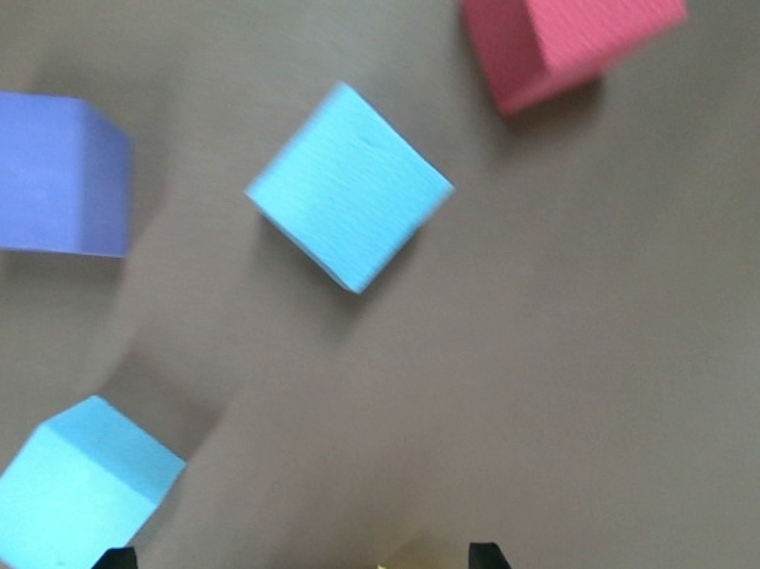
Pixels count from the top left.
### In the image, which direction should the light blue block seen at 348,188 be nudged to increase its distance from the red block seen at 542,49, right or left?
left

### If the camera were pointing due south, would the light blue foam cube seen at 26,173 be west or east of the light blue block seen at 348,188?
east

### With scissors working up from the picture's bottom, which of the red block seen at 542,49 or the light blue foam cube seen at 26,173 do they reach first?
the light blue foam cube

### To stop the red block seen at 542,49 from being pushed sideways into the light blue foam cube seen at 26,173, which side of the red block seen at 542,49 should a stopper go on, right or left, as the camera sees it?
left

